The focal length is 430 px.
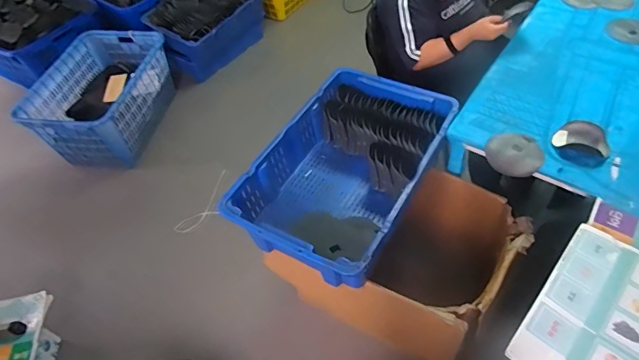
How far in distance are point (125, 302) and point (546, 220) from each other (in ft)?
6.61

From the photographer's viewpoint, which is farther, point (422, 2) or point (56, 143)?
point (56, 143)

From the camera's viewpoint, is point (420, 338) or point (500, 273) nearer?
point (500, 273)

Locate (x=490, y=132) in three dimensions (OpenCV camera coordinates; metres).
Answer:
(0.500, -0.138, 1.219)

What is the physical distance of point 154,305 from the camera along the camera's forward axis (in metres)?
2.17

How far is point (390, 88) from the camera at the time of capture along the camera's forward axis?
1389 mm

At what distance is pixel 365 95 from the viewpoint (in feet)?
4.65

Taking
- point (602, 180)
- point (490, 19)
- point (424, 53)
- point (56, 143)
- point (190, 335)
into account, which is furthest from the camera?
point (56, 143)

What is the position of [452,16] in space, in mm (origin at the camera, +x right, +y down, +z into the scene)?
(486, -596, 1531)

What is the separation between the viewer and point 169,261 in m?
2.24

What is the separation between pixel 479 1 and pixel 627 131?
2.476 ft

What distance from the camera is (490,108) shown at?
1.28 meters

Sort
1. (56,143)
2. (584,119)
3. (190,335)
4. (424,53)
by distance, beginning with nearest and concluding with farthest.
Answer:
(584,119) → (424,53) → (190,335) → (56,143)

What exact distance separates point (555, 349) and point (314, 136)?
0.91 metres

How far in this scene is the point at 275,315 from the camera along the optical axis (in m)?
1.99

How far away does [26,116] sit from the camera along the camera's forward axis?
2192 mm

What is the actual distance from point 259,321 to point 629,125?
1700 mm

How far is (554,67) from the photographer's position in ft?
4.53

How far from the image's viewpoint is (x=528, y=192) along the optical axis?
5.707 ft

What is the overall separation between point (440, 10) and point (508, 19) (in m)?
0.24

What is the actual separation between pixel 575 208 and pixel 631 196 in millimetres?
766

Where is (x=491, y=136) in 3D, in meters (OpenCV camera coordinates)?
(0.496, -0.126, 1.206)
